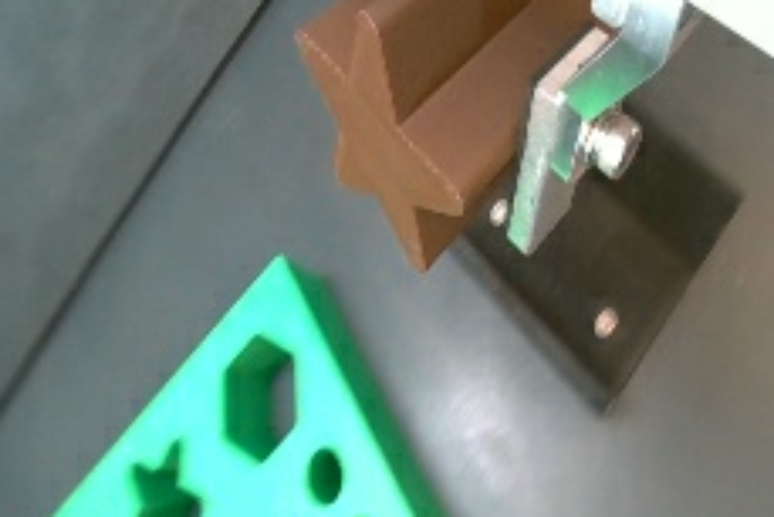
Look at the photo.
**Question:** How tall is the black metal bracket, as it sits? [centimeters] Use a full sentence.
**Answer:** The black metal bracket rises 6.4 centimetres from the table.

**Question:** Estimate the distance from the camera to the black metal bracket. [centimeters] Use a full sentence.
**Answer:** The black metal bracket lies at roughly 29.2 centimetres from the camera.

